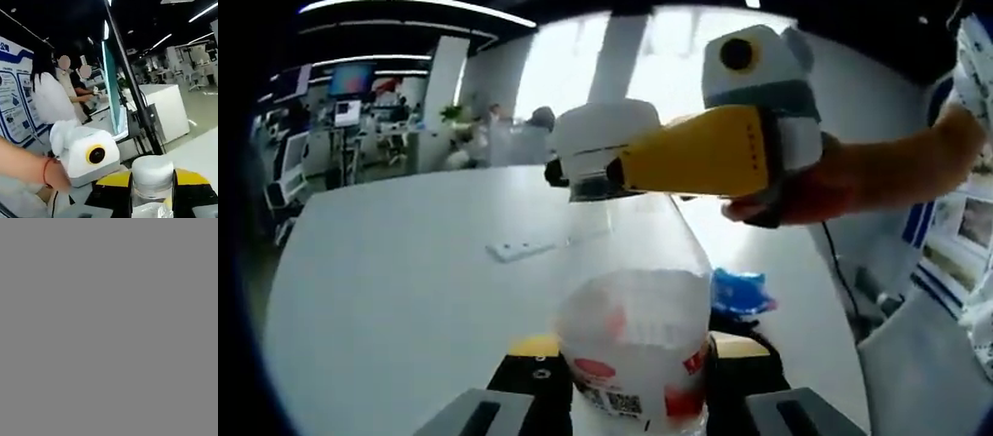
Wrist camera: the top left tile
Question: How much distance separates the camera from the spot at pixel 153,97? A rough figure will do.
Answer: approx. 1.69 m

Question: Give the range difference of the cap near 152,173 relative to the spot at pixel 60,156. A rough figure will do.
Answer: approx. -0.09 m

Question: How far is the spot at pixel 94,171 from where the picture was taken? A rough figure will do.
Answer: approx. 0.17 m

